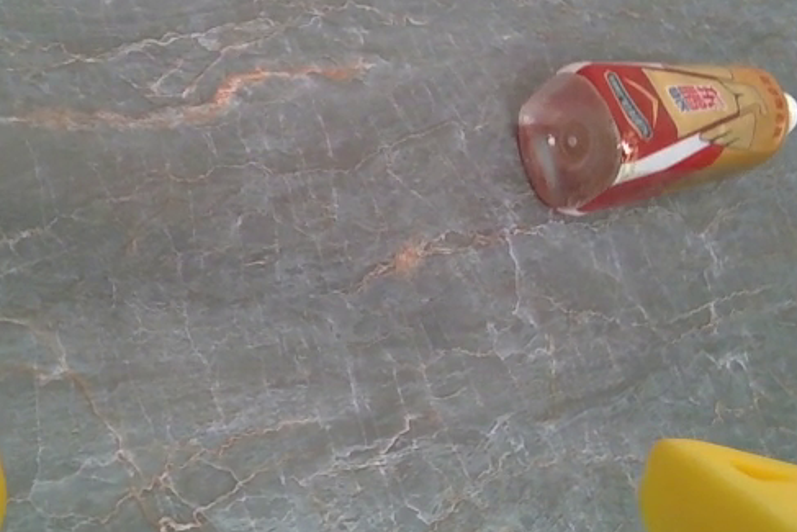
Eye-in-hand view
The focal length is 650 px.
Say whether the arm needs to shift left or right to align with the labelled bottle at (612,135).

right

What's the remaining forward stroke to the labelled bottle at (612,135)?

0.217 m

